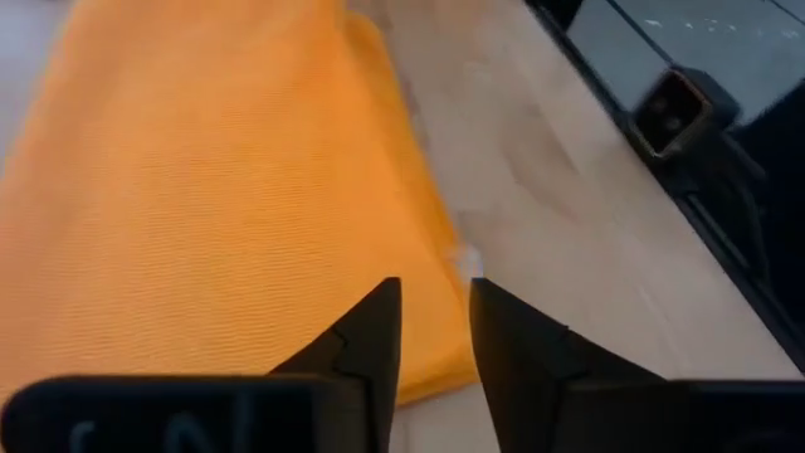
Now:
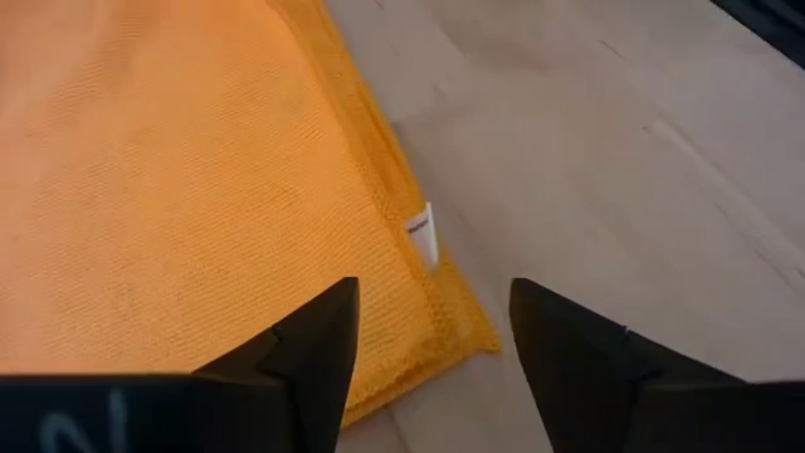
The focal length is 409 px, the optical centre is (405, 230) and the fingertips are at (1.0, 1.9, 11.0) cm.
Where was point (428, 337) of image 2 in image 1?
[461, 348]
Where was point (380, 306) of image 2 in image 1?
[422, 317]
